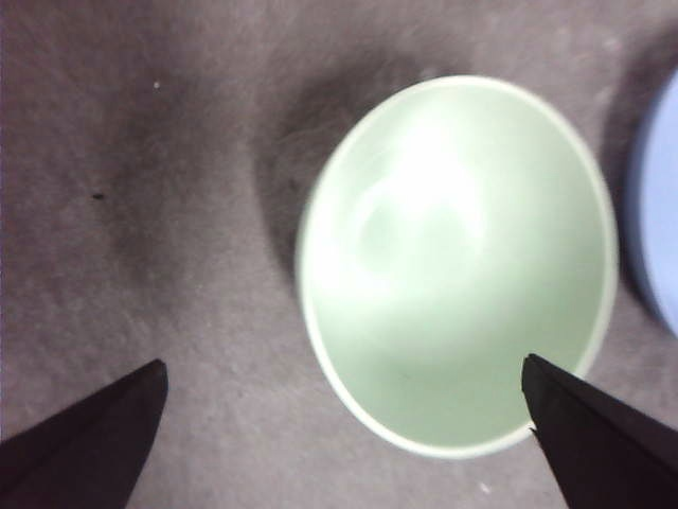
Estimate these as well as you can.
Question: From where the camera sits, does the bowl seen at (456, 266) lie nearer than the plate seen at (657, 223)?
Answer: yes

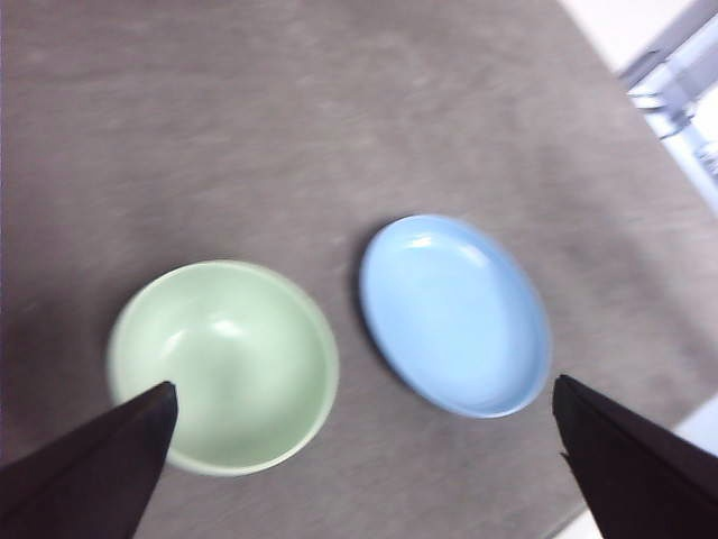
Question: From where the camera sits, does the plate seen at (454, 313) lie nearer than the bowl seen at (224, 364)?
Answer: no

